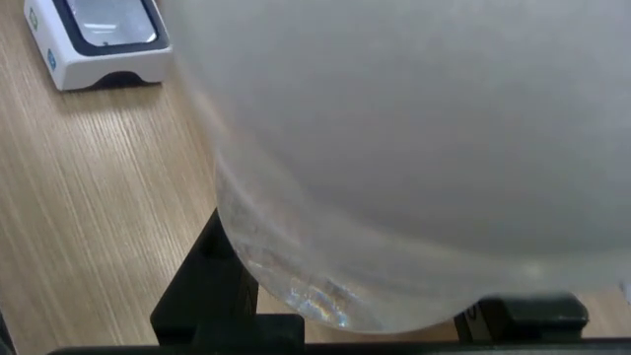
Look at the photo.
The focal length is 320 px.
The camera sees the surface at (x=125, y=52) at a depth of 0.32 m.
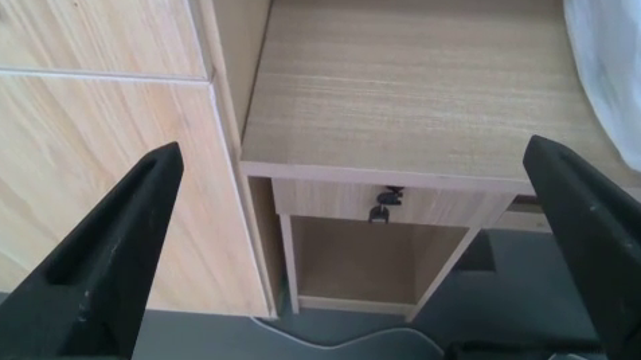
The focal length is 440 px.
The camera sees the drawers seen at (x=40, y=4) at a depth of 0.30 m.
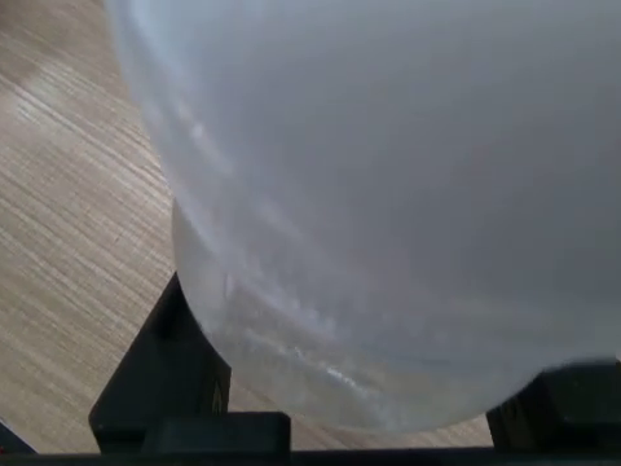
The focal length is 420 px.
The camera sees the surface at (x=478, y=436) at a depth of 0.18 m.
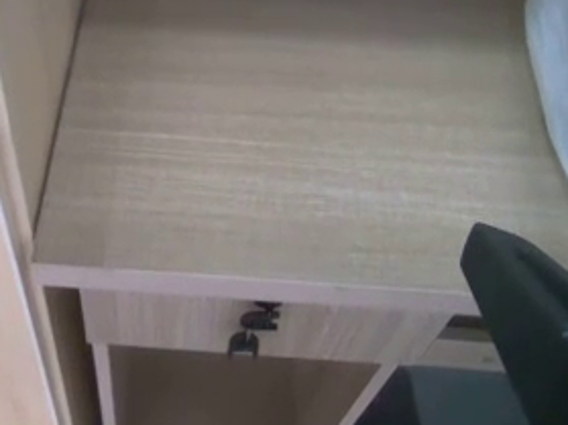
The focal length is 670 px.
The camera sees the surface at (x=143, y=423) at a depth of 0.92 m.
